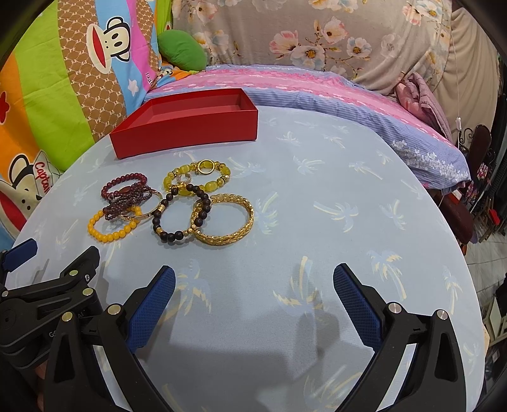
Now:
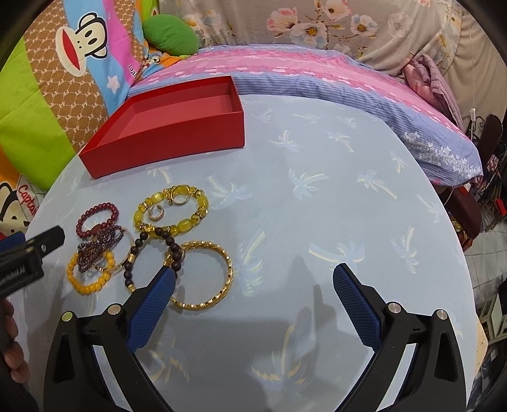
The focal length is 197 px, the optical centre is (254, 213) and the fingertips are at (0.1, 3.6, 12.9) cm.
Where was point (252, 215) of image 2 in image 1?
[266, 182]
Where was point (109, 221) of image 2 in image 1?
[138, 184]
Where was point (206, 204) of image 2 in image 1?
[228, 173]
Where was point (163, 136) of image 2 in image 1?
[190, 124]
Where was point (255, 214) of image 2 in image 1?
[268, 182]
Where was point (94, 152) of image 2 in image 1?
[123, 133]
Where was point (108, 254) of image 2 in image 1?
[136, 208]
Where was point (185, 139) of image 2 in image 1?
[208, 129]
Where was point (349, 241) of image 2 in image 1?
[345, 203]
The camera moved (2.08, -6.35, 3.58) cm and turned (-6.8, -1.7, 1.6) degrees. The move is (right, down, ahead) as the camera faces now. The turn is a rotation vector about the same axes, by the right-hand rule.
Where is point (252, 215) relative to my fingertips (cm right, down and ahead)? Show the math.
In image 1: (266, 182)
Lens distortion: small
With the camera's turn undone = (266, 182) rotated by (6.8, 1.7, -1.6) degrees = (271, 157)
Disparity in y = 157 − 215 = -58 px
Pixels from centre = 157 − 213 = -56 px
Depth = (focal length × move down − pixels from centre × move ahead) / disparity = (197 × (-6.35) − (-56) × 3.58) / (-58) = (-1250.95 − (-200.48)) / (-58) = -1050.47 / (-58) = 18.1 cm
Right of the camera = (x − centre x) × depth / focal length = (252 − 254) × 18.1 / 197 = -0.2 cm
Down from the camera = (y − centre y) × depth / focal length = (215 − 213) × 18.1 / 197 = 0.2 cm
Offset = (right, down, depth) − fingertips = (-0.2, 0.2, 18.1) − (0.1, 3.6, 12.9) = (-0.3, -3.4, 5.2) cm
Between the fingers? no
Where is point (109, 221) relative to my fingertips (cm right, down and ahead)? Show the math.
In image 1: (138, 184)
Lens distortion: too large to triangulate
Estimated depth ≈ 16.5 cm
Right of the camera ≈ -15.2 cm
Down from the camera ≈ 0.8 cm
Offset = (right, down, depth) − fingertips = (-15.2, 0.8, 16.5) − (0.1, 3.6, 12.9) = (-15.3, -2.8, 3.6) cm
Between the fingers? no
